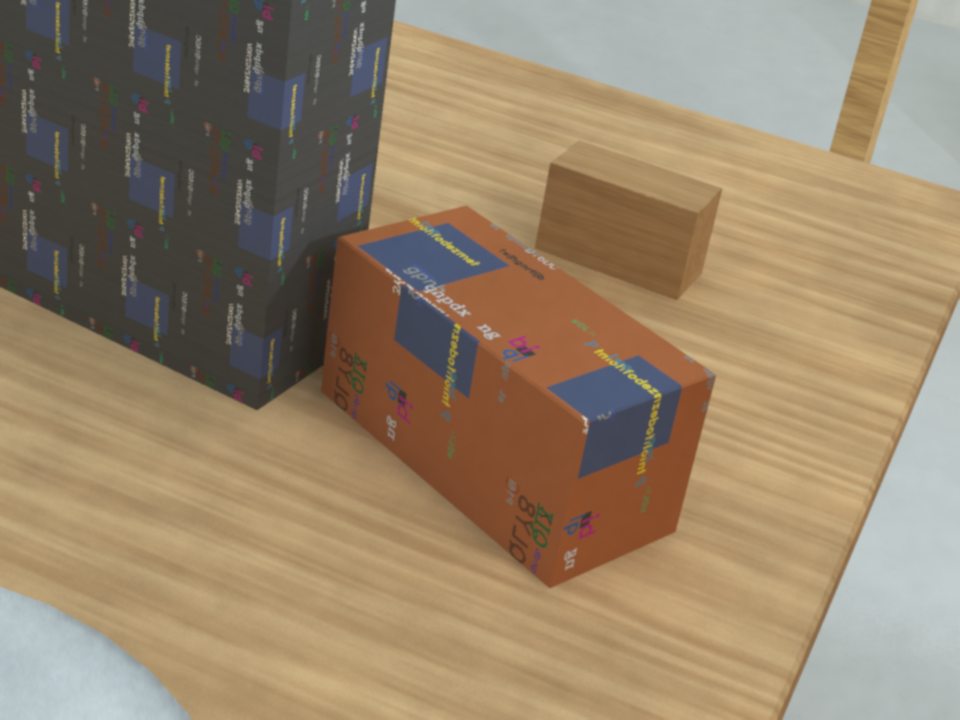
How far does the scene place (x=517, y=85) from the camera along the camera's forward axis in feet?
3.03

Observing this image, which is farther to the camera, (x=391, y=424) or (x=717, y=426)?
(x=717, y=426)

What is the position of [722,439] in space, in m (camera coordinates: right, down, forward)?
(0.096, 0.031, 0.643)

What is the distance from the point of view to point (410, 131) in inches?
33.40

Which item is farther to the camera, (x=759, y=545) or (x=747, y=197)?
(x=747, y=197)

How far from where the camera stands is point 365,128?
602 millimetres

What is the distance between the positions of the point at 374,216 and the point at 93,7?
0.21 m

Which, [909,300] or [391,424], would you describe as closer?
[391,424]

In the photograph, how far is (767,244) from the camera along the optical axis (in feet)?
2.61

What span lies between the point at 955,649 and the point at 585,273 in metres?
1.04

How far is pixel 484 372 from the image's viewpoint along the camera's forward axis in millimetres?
546

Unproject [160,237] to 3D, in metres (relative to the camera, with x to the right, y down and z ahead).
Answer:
(-0.118, -0.045, 0.602)

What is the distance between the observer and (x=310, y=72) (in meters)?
0.55

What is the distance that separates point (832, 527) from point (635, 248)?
182 mm

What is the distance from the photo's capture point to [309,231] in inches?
23.43

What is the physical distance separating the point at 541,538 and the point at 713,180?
35.7 centimetres

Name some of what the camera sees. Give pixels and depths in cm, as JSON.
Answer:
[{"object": "box", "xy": [513, 390], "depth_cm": 53.7}]

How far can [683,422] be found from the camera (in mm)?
551
